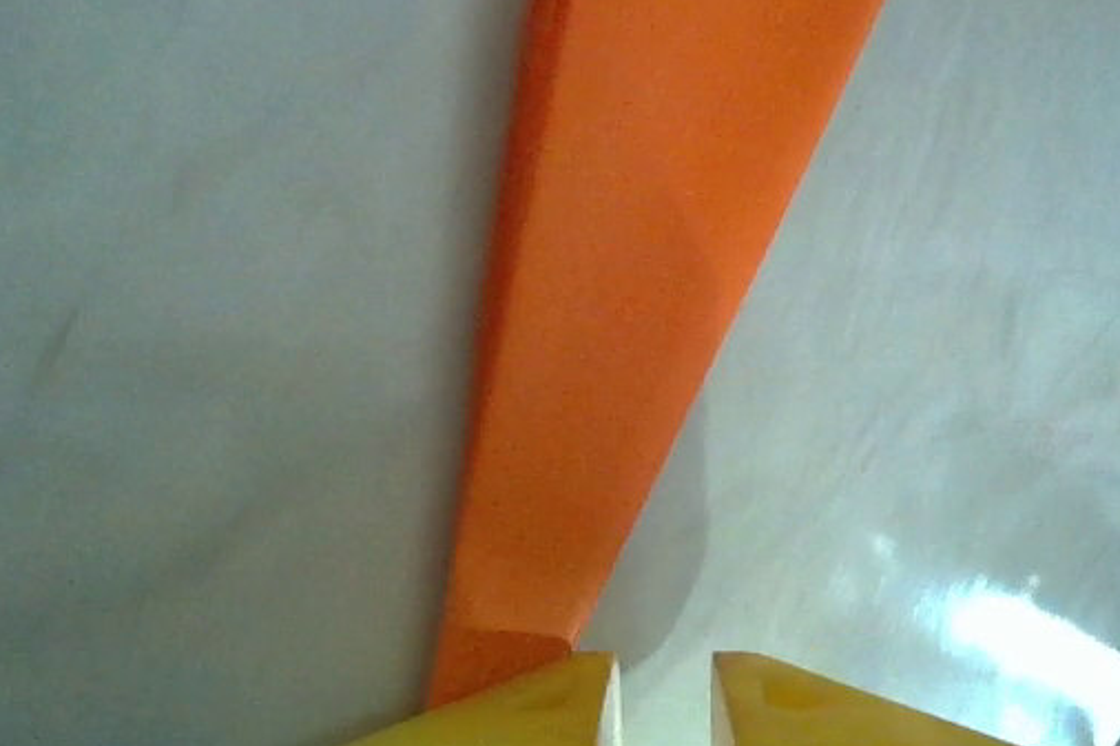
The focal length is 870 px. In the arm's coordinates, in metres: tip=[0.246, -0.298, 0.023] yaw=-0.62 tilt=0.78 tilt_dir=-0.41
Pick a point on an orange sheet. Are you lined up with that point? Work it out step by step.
Orange sheet: at (704, 7)
Spot straight below the gripper: (625, 673)
Gap right in the picture ≈ 0.007 m
Gap up in the picture ≈ 0.069 m
Picture right, in the arm's axes = (cos(yaw), sin(yaw)) = (cos(-0.62), sin(-0.62)) = (0.814, -0.581)
Picture up, in the arm's axes = (-sin(yaw), cos(yaw)) = (0.581, 0.814)
Move = gap right · picture right + gap up · picture up = 0.007 · (0.814, -0.581) + 0.069 · (0.581, 0.814) = (0.046, 0.052) m
Target = tip + move = (0.246, -0.298) + (0.046, 0.052) = (0.292, -0.246) m
Distance to move = √(0.046² + 0.052²) = 0.069 m
Lined up (within 0.02 m)? 0.069 ≥ 0.02, so no
